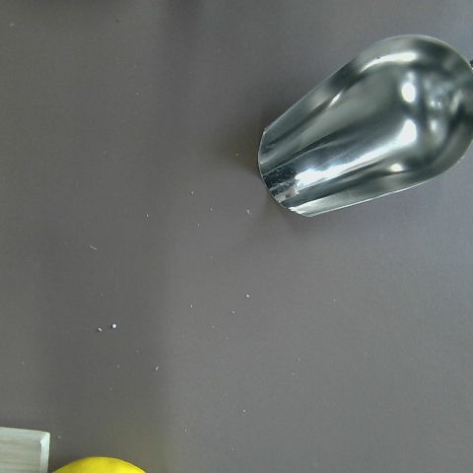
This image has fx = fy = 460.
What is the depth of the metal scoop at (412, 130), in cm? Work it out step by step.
Real span: about 9.7 cm
Edges: (358, 56), (442, 172)
Span in pixels = sqrt((442 - 358)^2 + (172 - 56)^2) = 143 px
Depth = focal length * real span / span in pixels = 460 * 9.7 / 143 = 31.2 cm
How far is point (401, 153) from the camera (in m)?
0.315
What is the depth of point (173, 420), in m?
0.349
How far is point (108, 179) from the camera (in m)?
0.343
